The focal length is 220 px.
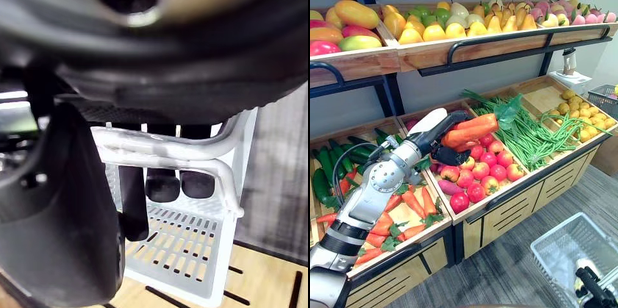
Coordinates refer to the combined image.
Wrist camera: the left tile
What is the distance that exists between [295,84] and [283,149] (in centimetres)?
65.3

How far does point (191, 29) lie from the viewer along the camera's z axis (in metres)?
0.05

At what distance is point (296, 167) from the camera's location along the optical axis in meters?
0.61

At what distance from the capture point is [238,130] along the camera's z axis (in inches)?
3.34

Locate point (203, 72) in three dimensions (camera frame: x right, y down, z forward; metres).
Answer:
(0.012, -0.019, 0.052)

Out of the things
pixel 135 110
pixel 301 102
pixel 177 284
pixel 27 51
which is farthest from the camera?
pixel 301 102

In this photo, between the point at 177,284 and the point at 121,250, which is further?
the point at 177,284

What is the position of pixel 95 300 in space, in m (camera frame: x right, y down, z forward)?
(-0.021, 0.053, 0.080)

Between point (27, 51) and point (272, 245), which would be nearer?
point (27, 51)

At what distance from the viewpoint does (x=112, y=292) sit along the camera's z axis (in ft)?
0.27

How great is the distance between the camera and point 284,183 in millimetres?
647

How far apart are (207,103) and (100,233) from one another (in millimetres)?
52

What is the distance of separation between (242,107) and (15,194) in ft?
0.21

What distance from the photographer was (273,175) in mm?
660

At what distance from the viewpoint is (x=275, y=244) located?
626 mm

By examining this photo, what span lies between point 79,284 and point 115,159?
44 millimetres

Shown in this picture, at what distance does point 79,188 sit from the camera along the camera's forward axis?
0.06m

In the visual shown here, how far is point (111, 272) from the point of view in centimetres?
8.0

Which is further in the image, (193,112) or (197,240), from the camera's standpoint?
(197,240)

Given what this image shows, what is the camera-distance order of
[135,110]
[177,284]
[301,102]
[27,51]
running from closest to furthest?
[27,51] → [135,110] → [177,284] → [301,102]

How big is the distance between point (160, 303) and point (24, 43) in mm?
562

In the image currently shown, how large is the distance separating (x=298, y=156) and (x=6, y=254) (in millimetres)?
701

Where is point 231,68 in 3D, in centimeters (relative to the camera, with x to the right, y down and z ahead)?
(1.8, -2.0, 5.2)
